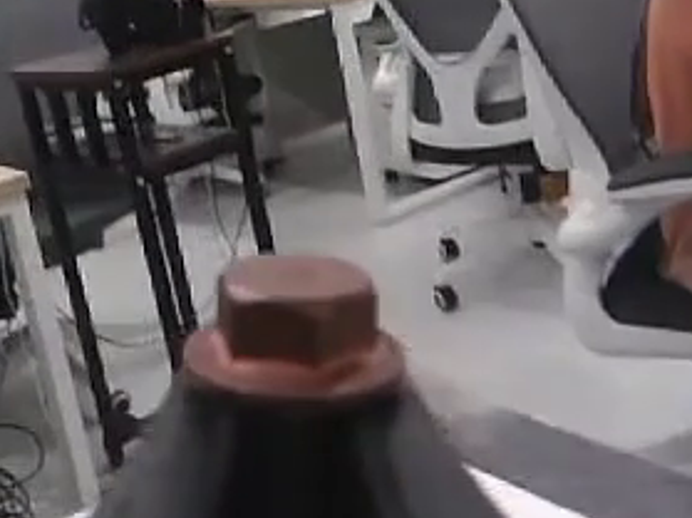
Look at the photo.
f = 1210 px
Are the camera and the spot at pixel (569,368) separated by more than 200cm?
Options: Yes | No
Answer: Yes
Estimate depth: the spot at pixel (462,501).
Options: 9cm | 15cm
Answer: 9cm
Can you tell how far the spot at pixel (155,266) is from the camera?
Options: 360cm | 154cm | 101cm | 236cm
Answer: 236cm
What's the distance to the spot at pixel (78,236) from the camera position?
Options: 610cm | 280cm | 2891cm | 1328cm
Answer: 280cm
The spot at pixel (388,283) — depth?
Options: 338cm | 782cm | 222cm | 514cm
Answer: 338cm
